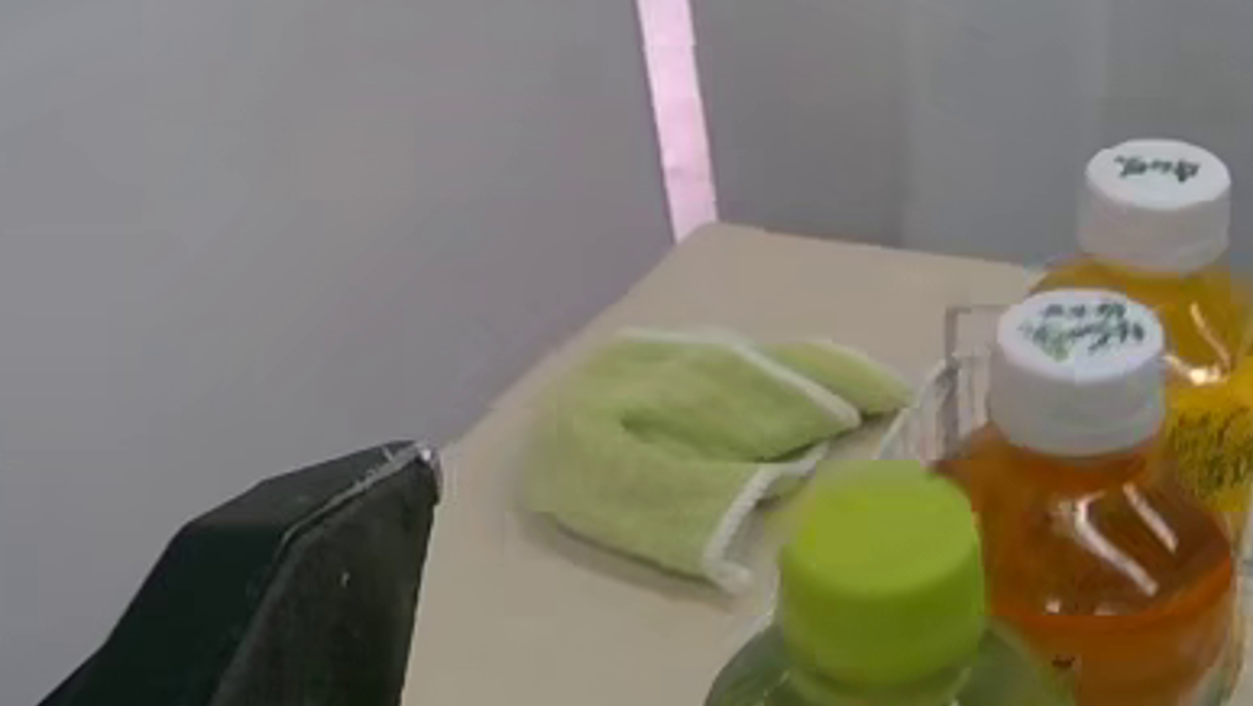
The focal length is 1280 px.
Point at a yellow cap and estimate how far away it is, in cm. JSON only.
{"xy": [882, 584], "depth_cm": 18.1}
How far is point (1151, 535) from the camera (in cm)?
23.4
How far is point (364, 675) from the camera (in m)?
0.082
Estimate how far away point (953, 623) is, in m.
0.184
